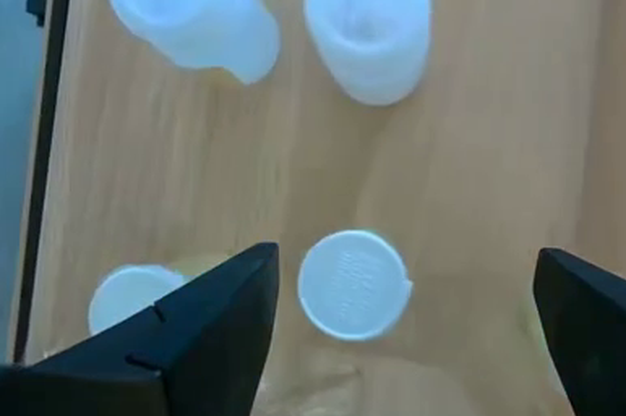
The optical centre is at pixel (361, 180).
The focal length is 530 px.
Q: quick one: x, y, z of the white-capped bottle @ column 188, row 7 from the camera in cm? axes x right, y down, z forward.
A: (-4.4, -4.5, 13.5)
